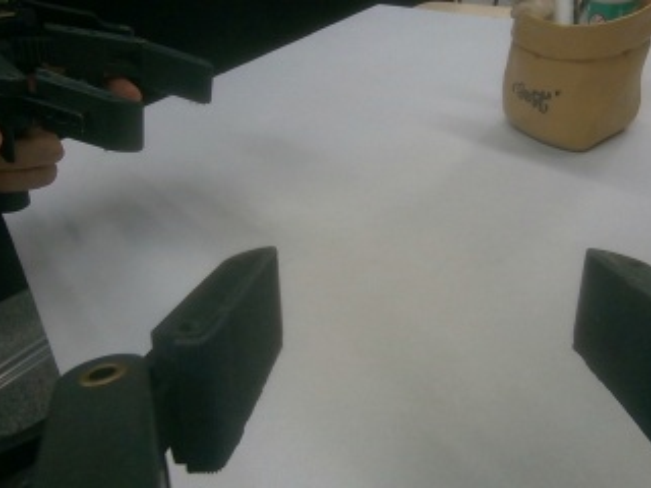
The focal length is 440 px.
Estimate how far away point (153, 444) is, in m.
0.05
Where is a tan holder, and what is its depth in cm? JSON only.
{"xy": [576, 64], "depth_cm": 24.0}
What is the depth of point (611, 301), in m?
0.09
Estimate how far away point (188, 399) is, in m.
0.07
